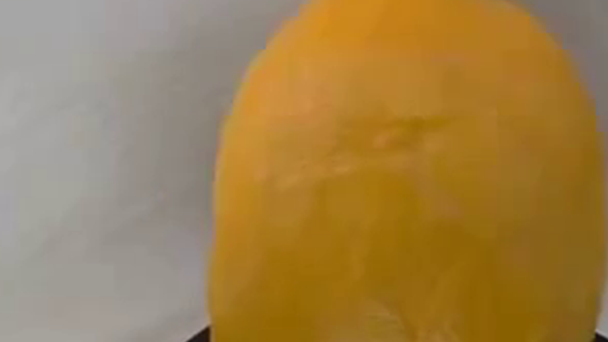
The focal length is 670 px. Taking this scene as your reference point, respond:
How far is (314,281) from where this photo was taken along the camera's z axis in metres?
0.070

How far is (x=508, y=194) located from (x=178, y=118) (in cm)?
5.9

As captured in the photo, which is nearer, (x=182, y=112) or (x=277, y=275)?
(x=277, y=275)

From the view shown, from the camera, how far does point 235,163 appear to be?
0.248 feet

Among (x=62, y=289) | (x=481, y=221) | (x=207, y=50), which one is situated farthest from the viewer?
(x=62, y=289)

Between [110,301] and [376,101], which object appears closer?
[376,101]

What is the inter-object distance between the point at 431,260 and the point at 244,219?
21 millimetres

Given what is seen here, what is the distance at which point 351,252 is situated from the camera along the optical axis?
0.226ft

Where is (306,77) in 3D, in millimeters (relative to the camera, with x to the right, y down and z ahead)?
(0, -10, 72)

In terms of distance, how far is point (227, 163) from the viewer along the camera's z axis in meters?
0.077

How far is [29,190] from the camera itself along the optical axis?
11.9 centimetres

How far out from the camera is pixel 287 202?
7.1 centimetres

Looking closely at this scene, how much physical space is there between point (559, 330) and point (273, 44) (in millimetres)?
46

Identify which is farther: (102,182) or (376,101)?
(102,182)

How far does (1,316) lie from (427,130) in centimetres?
10.0

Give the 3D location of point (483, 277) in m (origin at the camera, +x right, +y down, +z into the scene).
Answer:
(0.019, 0.011, 0.068)

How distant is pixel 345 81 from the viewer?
0.070 meters

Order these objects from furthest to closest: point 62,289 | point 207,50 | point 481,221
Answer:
point 62,289
point 207,50
point 481,221

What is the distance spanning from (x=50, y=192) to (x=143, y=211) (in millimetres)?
17

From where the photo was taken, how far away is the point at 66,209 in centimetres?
11.9

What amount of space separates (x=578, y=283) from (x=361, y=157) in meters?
0.028

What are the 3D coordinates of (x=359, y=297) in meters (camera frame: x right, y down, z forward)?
(0.006, 0.013, 0.069)

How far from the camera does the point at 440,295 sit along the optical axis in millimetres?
68
